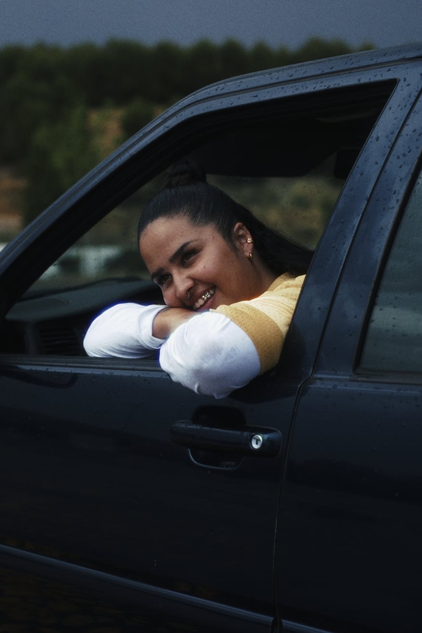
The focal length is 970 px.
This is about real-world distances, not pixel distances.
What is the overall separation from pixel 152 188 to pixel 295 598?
51.3 inches

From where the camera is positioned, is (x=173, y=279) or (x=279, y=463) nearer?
(x=279, y=463)

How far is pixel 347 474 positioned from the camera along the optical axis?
1466mm

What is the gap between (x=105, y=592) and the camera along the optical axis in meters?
1.85

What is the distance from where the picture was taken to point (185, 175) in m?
2.25

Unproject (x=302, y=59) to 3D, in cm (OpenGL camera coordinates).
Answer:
(21, 60, -231)

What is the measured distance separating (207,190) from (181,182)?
123 mm

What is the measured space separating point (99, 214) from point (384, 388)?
2.95 ft

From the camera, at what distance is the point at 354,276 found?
1.59 m

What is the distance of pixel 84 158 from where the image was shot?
68495 mm

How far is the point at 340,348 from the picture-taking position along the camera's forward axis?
158 centimetres

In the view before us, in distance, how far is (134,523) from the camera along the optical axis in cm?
177

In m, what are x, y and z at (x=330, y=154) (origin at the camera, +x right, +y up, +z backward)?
(0.31, 0.43, -2.59)

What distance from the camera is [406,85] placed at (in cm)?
164

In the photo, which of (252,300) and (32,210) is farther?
(32,210)

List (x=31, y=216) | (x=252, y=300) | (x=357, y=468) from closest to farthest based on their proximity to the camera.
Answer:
1. (x=357, y=468)
2. (x=252, y=300)
3. (x=31, y=216)

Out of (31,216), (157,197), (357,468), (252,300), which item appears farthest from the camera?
(31,216)

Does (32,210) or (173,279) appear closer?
(173,279)

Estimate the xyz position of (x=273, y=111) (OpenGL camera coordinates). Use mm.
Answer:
(120, 393, -1887)

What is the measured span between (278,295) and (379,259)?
10.5 inches

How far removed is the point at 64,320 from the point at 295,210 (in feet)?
2.33

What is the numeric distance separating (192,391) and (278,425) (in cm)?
20

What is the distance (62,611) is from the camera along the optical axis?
196 cm
